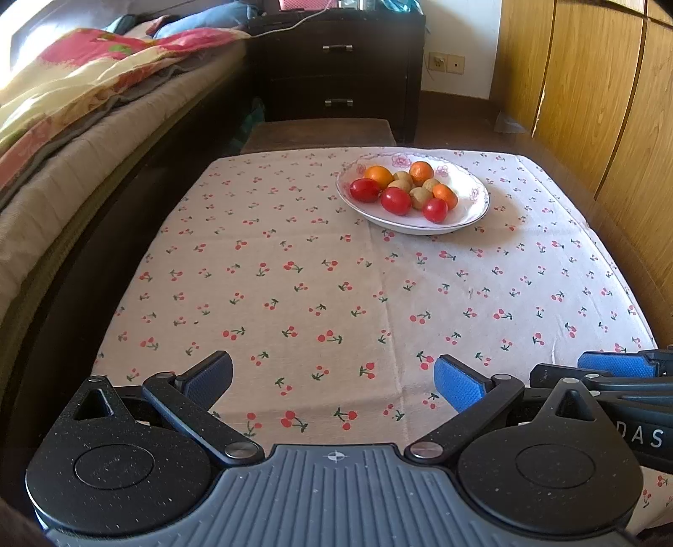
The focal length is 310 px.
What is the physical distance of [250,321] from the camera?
0.868 feet

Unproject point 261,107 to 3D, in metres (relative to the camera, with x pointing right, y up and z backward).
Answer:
(-0.238, 0.572, -0.882)

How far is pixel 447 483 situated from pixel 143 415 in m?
0.09

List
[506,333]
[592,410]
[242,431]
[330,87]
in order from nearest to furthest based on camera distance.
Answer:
[592,410], [242,431], [506,333], [330,87]

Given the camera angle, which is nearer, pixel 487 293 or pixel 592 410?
pixel 592 410

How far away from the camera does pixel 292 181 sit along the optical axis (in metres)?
0.43

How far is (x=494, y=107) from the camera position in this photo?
1167 millimetres

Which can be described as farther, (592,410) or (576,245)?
(576,245)

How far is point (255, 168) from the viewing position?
18.24 inches

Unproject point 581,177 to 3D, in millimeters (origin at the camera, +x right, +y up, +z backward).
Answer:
(751, 328, -705)

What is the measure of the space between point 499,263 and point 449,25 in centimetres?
132.8

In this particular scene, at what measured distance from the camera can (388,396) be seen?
218mm

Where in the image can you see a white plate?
(470, 210)

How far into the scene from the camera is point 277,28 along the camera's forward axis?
71.7 centimetres

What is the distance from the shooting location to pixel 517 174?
1.424 ft

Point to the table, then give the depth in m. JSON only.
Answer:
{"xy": [294, 294], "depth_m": 0.285}

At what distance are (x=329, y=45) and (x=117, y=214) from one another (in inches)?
33.45

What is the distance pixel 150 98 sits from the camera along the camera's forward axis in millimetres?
356

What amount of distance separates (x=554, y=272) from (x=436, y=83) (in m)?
1.29
